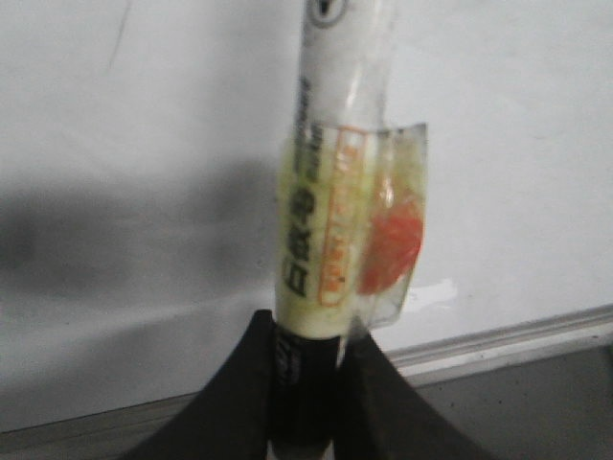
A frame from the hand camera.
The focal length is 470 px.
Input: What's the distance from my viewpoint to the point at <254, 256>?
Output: It's roughly 145 mm from the lens.
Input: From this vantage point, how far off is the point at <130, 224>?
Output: Its depth is about 131 mm.
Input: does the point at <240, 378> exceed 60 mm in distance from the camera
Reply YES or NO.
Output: YES
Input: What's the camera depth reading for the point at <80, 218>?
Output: Close to 126 mm.
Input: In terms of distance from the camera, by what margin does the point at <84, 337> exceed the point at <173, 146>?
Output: by 26 mm
